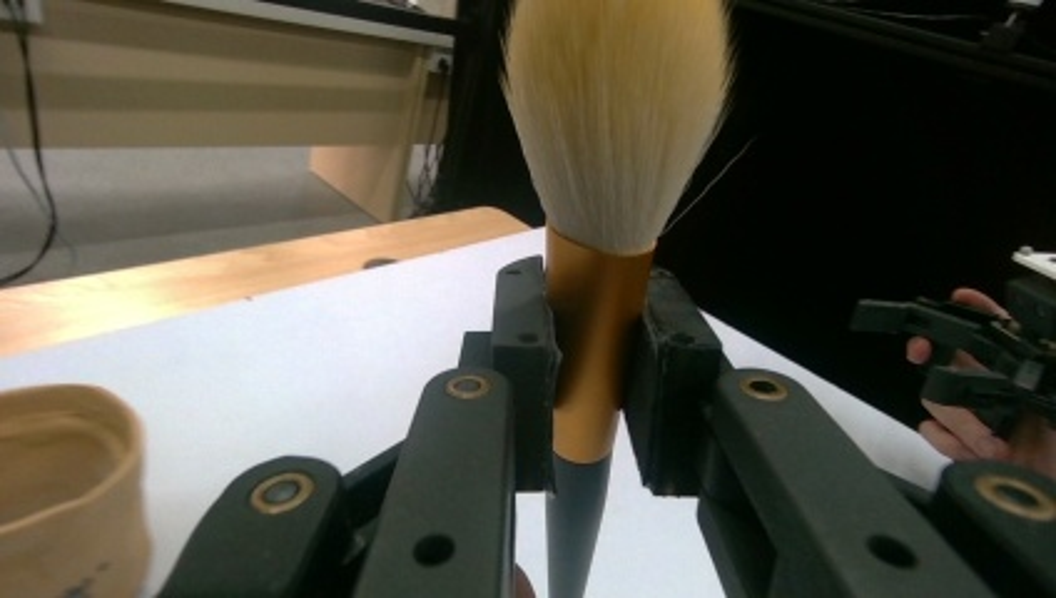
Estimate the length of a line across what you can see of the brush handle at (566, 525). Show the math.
Physical span ≈ 1.1 cm
Endpoints: (546, 522), (595, 530)
Apparent span = √((595 − 546)² + (530 − 522)²) = 50 px
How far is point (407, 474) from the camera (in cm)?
5.9
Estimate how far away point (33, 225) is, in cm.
148.7
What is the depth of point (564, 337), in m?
0.095
